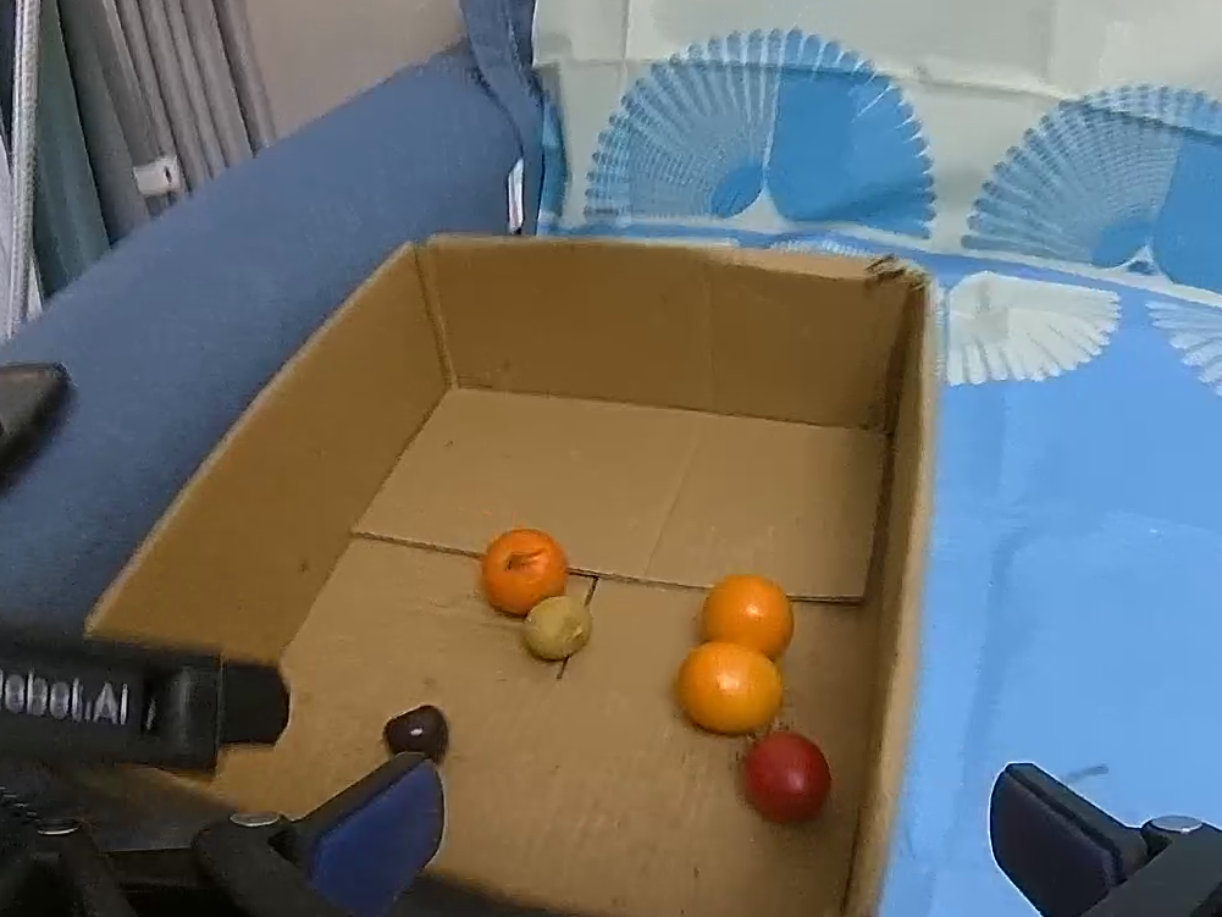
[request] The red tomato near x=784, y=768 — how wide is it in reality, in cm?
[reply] 3.1 cm.
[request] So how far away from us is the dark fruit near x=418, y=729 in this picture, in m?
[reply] 0.344 m.
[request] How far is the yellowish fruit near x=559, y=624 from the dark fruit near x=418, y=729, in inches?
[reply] 3.1 in.
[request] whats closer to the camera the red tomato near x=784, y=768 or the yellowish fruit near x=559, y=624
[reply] The red tomato.
